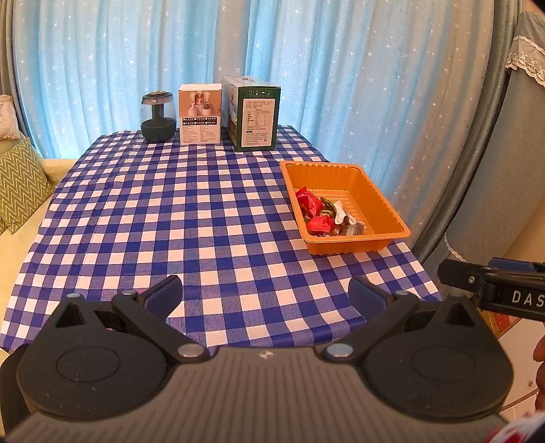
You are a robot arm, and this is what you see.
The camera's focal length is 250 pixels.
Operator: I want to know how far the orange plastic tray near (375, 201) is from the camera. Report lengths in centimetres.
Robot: 53.7 cm.
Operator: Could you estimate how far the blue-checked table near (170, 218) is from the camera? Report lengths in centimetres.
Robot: 50.3 cm.
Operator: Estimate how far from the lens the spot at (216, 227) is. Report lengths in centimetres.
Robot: 49.7 cm.
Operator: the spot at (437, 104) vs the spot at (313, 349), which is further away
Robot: The spot at (437, 104).
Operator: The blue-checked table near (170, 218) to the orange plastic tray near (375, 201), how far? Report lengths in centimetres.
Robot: 44.5 cm.
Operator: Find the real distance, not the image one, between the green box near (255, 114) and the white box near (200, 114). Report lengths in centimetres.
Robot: 18.3 cm.
